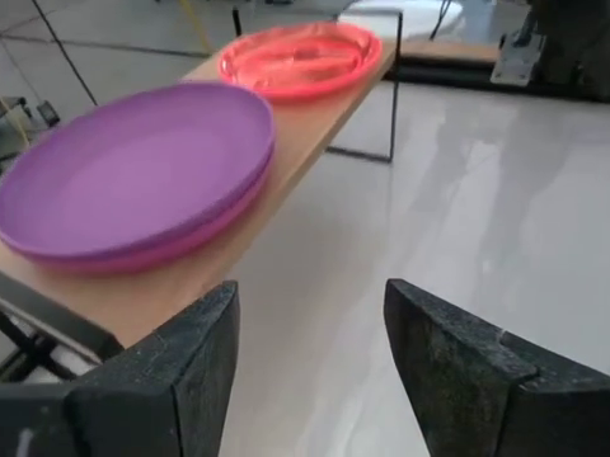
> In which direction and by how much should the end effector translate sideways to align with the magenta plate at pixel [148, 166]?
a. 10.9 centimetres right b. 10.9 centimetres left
b
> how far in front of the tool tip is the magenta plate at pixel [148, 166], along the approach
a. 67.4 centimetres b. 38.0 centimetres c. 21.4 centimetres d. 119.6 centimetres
c
